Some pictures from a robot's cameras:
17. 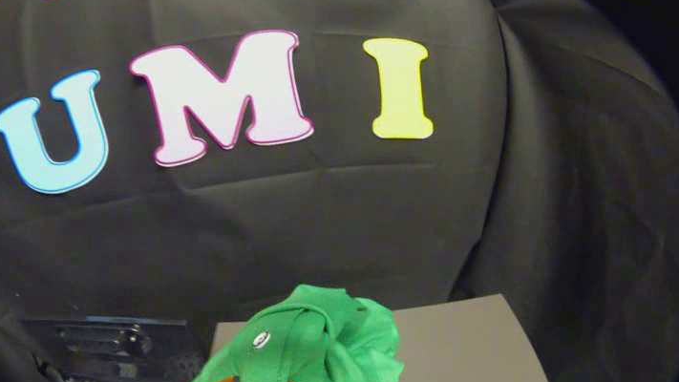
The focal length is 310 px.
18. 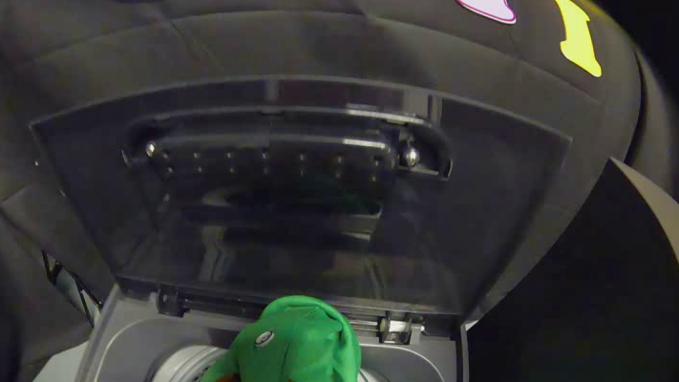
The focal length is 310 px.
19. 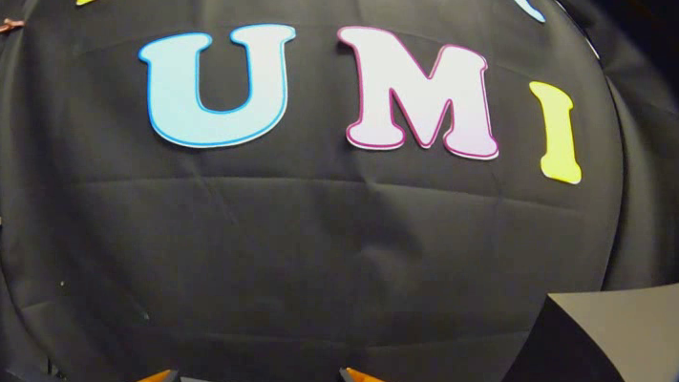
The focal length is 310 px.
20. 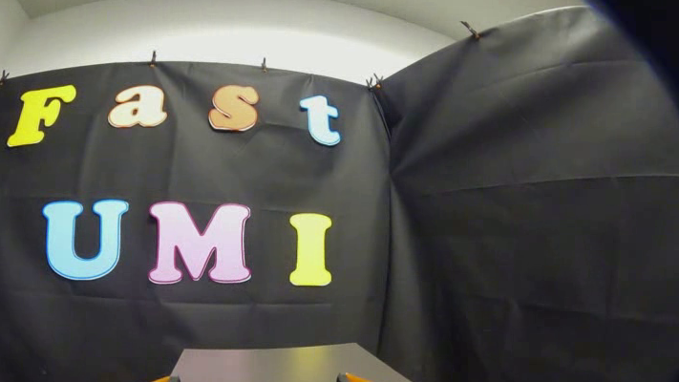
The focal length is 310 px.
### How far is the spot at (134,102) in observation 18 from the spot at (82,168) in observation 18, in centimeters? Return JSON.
{"estimate_cm": 8.1}

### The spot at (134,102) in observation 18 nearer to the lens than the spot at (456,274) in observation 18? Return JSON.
{"estimate": true}

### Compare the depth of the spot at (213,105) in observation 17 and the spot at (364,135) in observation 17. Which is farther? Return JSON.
{"estimate": "spot at (364,135) in observation 17"}

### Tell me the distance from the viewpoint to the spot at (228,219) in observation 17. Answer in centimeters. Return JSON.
{"estimate_cm": 72.1}

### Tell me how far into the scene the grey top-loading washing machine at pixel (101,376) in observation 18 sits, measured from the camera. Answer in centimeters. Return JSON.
{"estimate_cm": 18.3}

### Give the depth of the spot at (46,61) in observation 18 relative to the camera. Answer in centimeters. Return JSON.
{"estimate_cm": 35.7}

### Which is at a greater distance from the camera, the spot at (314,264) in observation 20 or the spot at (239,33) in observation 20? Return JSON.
{"estimate": "spot at (239,33) in observation 20"}

